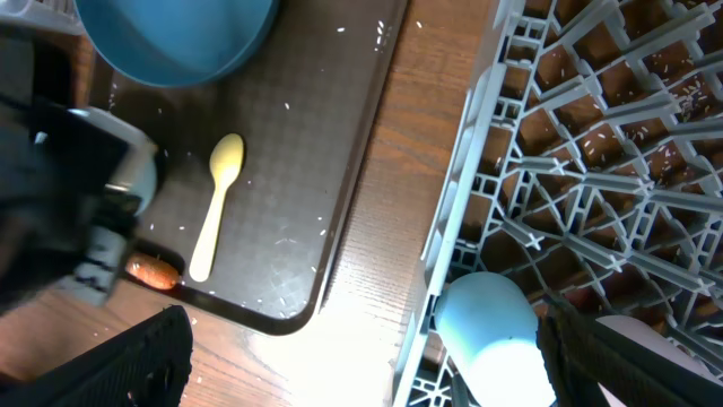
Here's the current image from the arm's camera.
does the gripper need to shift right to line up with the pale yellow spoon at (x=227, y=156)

Nope

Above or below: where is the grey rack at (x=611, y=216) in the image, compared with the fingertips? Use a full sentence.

The grey rack at (x=611, y=216) appears above the fingertips in the image.

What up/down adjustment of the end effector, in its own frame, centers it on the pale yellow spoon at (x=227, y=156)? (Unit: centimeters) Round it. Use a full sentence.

The TCP, moving up or down in the gripper's own frame to center on the pale yellow spoon at (x=227, y=156), needs to go 4cm down.

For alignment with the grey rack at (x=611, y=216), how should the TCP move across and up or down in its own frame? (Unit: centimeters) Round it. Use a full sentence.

In the gripper's frame, pointing the fingers straight at the grey rack at (x=611, y=216) calls for a shift of 21cm right and 6cm down.

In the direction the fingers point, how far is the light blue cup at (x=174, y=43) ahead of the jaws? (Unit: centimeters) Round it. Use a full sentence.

For the fingertips to be even with the light blue cup at (x=174, y=43), the arm must advance 33cm.

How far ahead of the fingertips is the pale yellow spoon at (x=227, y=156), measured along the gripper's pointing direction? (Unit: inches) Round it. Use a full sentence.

The remaining forward travel before the fingers are even with the pale yellow spoon at (x=227, y=156) is 11in.

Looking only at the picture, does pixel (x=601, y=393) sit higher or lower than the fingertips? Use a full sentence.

In the picture, pixel (x=601, y=393) appears lower than the fingertips.

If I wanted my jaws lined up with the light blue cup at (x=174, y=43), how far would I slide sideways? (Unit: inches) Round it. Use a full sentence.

The lateral shift required before the jaws line up with the light blue cup at (x=174, y=43) is 7in left.

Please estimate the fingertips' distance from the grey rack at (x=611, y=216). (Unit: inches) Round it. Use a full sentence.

Measured at the fingertips, my distance to the grey rack at (x=611, y=216) is 11in.

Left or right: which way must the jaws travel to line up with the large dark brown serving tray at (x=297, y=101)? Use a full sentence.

To bring the tool in line with the large dark brown serving tray at (x=297, y=101), nudge it left.

